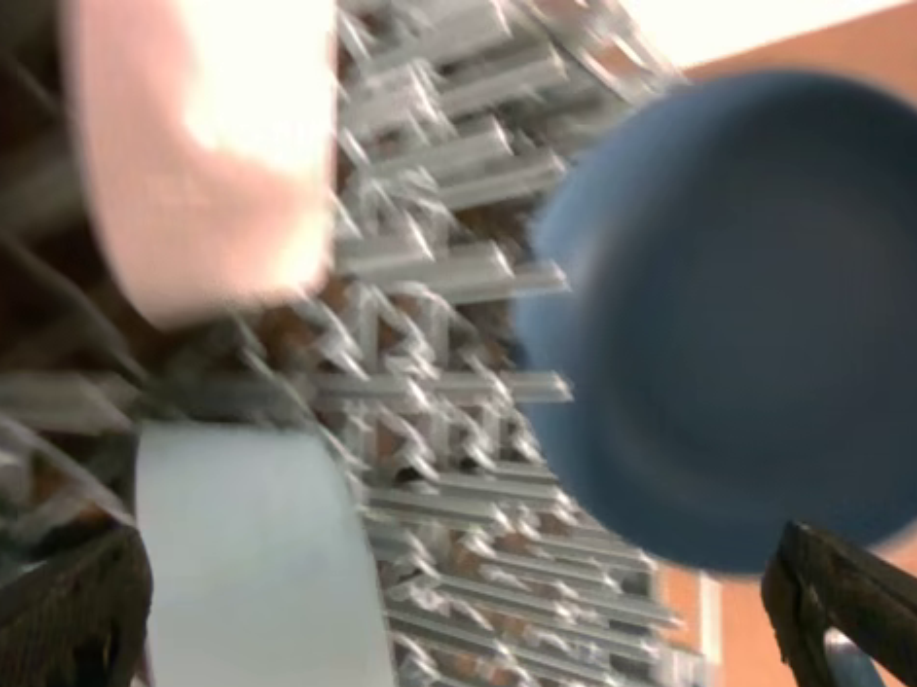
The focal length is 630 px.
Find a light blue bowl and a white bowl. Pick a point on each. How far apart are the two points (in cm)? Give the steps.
Light blue bowl: pixel (252, 565), depth ≈ 14.8 cm
White bowl: pixel (201, 135), depth ≈ 14.0 cm
Difference in the image plane ≈ 9.9 cm
Depth difference = 14.8 - 14.0 = 0.8 cm
Straight-line distance = √(difference in the image plane² + depth difference²) = √(9.9² + 0.8²) = 9.9 cm
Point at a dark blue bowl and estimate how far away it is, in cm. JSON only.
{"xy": [787, 310], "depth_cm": 27.2}
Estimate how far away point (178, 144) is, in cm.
13.9
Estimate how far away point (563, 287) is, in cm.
31.0
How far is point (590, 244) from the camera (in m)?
0.318
